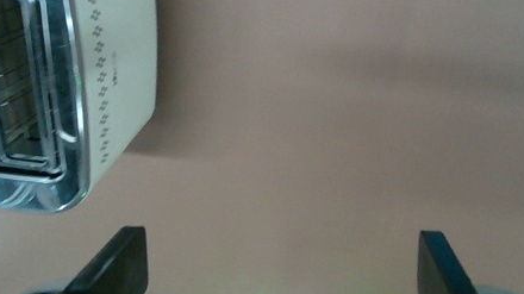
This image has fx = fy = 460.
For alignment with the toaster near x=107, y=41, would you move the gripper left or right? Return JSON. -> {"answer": "left"}
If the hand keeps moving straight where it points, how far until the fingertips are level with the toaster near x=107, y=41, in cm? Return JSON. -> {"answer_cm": 22.6}
